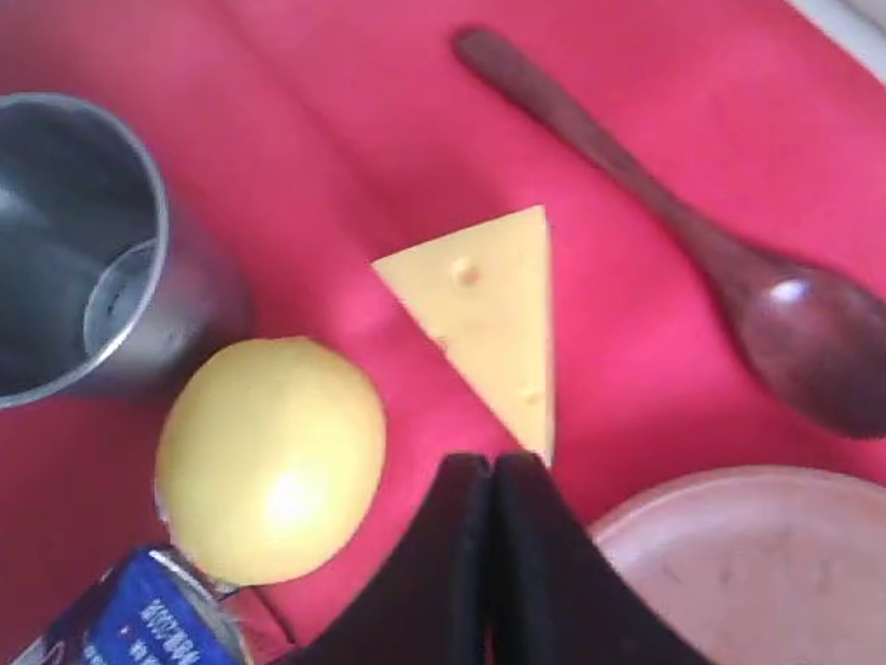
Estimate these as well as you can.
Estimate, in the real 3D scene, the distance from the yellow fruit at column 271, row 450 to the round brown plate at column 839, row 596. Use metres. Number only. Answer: 0.148
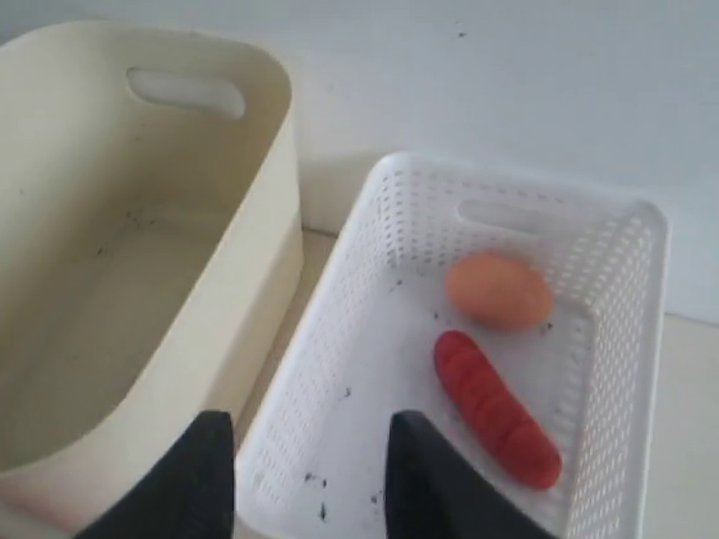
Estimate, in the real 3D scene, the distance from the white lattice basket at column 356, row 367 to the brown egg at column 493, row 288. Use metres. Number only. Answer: 0.088
